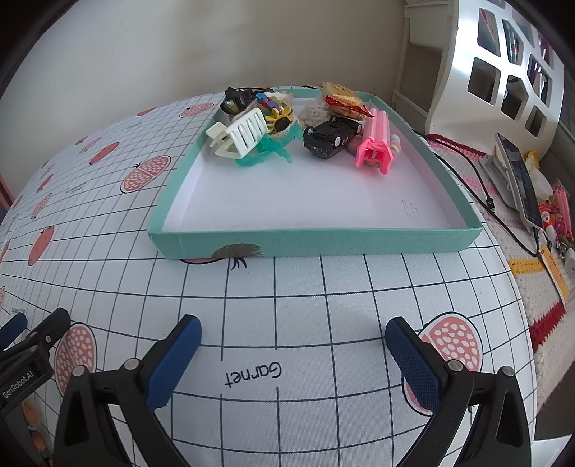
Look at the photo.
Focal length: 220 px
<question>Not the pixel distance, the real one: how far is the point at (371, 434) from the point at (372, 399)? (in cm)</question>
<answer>2.1 cm</answer>
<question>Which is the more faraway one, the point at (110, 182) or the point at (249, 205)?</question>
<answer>The point at (110, 182)</answer>
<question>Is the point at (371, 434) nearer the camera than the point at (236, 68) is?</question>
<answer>Yes</answer>
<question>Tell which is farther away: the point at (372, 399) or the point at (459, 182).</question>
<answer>The point at (459, 182)</answer>
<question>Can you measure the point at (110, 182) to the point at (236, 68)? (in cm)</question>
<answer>43.9 cm</answer>
